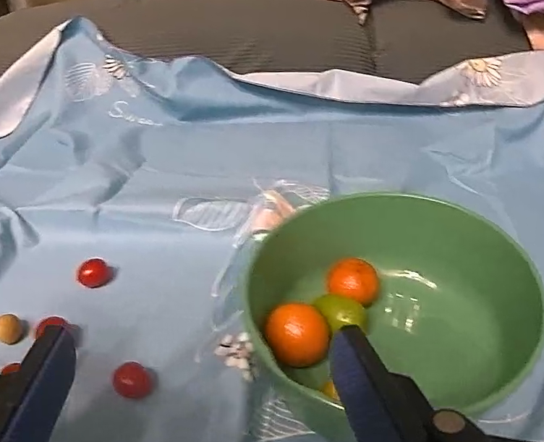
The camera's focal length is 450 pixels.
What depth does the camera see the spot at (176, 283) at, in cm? The distance between the lens and the spot at (176, 283) is 38.3 cm.
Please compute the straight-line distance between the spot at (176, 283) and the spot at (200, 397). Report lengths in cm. distance from the spot at (176, 283) to the spot at (200, 397) is roughly 12.9 cm
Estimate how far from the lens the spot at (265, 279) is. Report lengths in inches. In this image, the depth of the spot at (265, 279) is roughly 12.2 in.
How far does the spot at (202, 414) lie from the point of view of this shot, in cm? Relative to the camera, the spot at (202, 414) sits at a depth of 26.4 cm.
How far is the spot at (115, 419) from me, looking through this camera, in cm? The distance between the lens and the spot at (115, 419) is 26.9 cm.
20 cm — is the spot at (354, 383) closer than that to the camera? Yep
